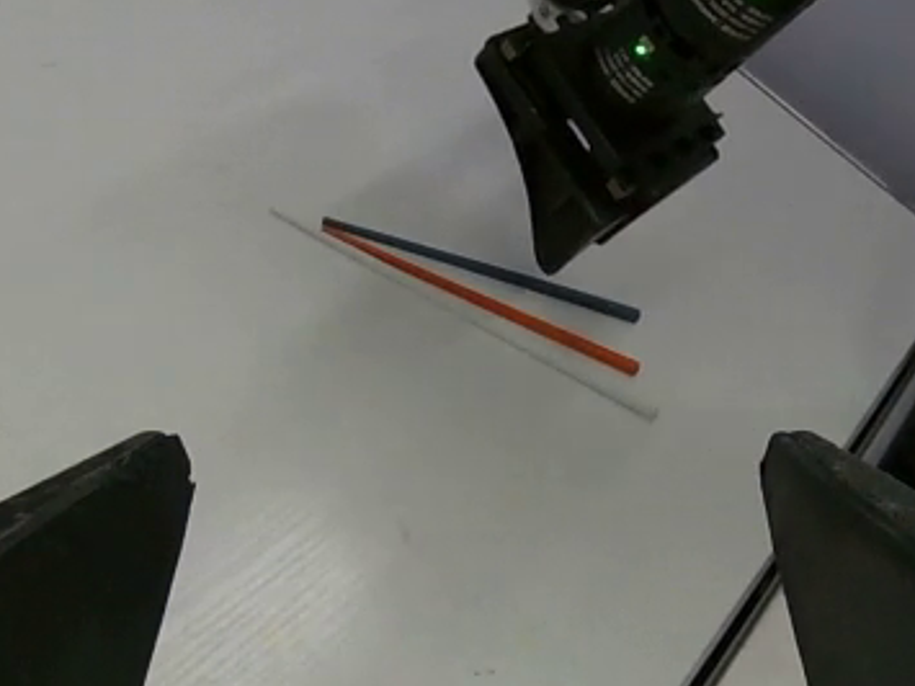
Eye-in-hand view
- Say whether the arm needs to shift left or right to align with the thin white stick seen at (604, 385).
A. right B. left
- A.
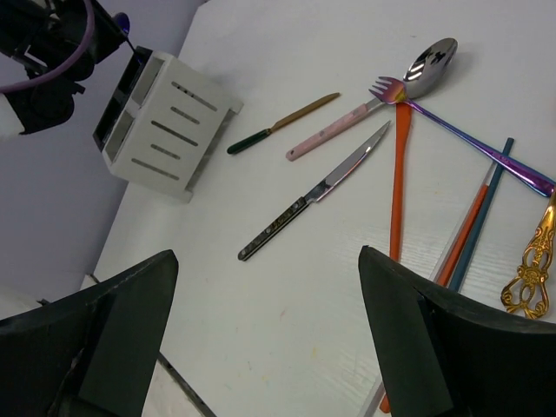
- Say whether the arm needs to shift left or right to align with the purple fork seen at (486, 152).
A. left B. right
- B.
